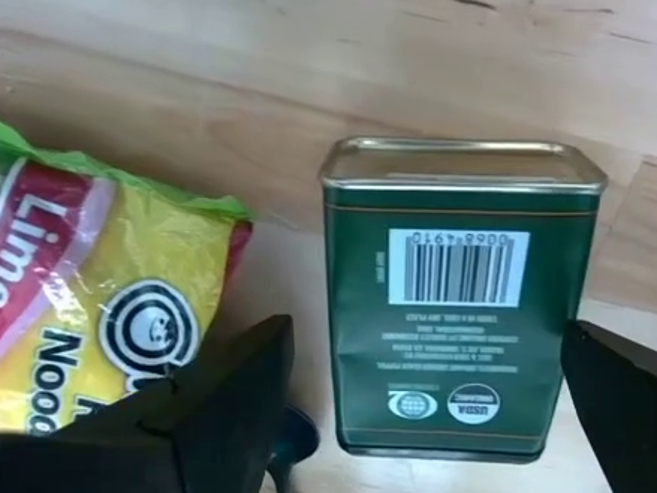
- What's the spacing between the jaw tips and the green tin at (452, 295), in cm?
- Around 1.0 cm
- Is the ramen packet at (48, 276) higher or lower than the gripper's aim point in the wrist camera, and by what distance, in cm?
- Up by 1.1 cm
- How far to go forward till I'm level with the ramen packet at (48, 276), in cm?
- Around 0.9 cm
